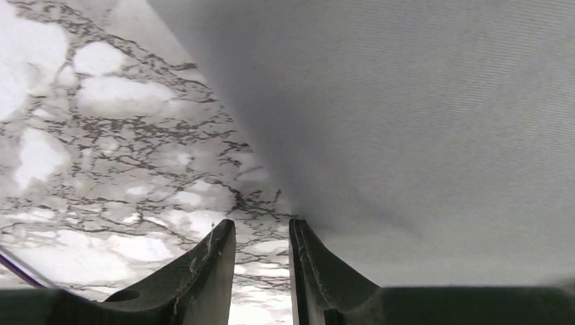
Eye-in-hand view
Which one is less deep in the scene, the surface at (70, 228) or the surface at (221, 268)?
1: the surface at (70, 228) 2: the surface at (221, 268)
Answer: 2
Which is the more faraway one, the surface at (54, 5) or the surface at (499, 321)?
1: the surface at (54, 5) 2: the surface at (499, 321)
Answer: 1
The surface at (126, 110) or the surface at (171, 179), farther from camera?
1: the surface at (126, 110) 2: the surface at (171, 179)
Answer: 2
